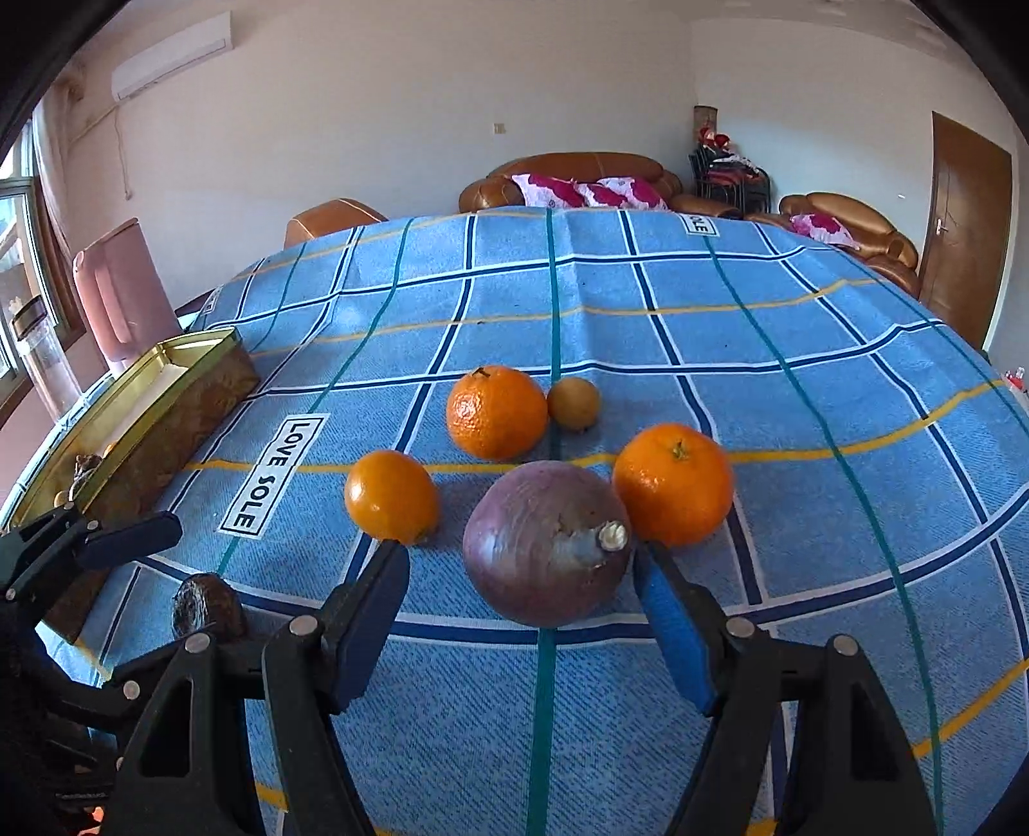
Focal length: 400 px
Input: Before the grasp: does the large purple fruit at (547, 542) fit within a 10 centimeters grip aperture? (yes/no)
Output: yes
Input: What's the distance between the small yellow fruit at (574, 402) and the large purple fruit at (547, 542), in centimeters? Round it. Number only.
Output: 9
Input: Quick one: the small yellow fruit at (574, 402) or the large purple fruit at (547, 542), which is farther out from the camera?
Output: small yellow fruit
